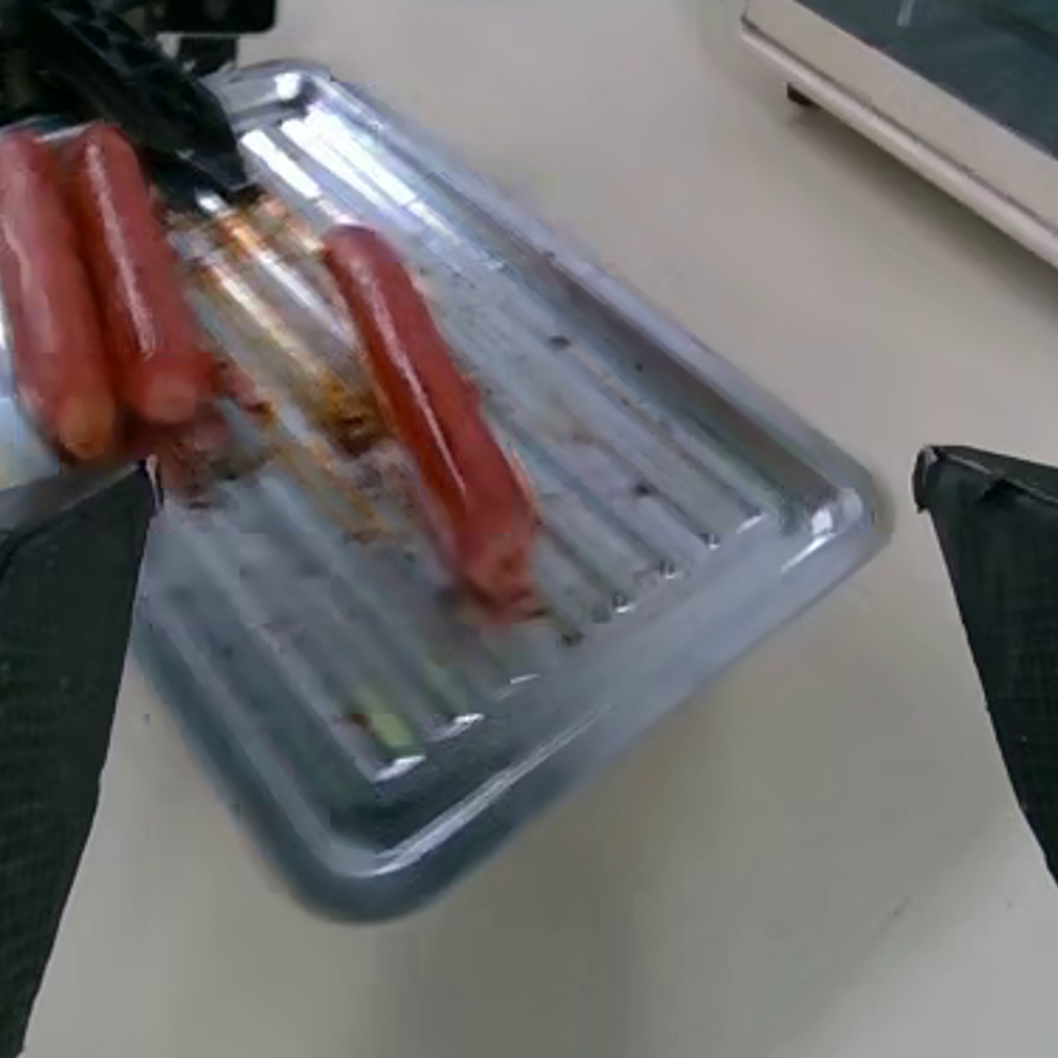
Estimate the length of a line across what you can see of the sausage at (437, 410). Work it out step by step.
Physical size ≈ 2.1 cm
Edge pixels: (393, 433), (476, 392)
Apparent size = √((476 - 393)² + (433 - 392)²) = 93 px
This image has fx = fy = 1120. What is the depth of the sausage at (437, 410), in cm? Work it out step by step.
Distance from the camera = focal length × physical size / apparent size = 1120 × 2.1 / 93 = 25.3 cm
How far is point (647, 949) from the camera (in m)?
0.193
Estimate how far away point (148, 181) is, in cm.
32.7
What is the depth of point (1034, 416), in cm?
32.1
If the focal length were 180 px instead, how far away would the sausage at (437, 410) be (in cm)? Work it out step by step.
Distance from the camera = focal length × physical size / apparent size = 180 × 2.1 / 93 = 4.1 cm
